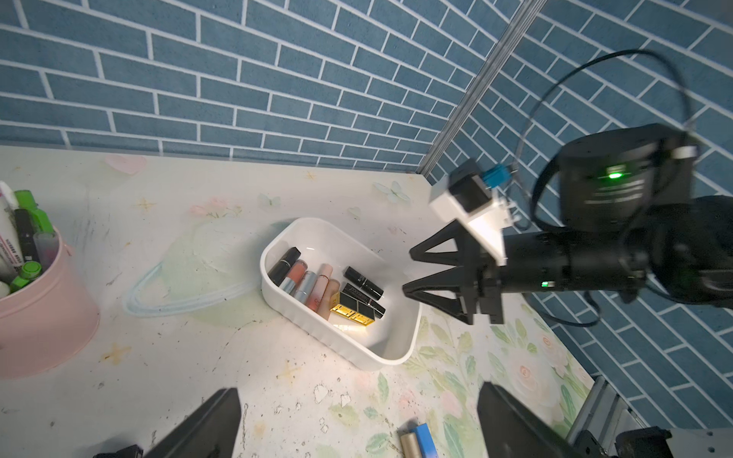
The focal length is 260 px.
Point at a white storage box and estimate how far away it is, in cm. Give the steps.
Position in the image: (372, 339)
Edges: (313, 336), (372, 251)
Size in the image = √((372 − 313)² + (336 − 251)²) = 103 px
Real size ≈ 16.3 cm
Depth = focal length × real size / size in the image = 260 × 16.3 / 103 = 41.1 cm
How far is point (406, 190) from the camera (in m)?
0.776
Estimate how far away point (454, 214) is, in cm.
21.1
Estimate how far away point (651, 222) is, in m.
0.187
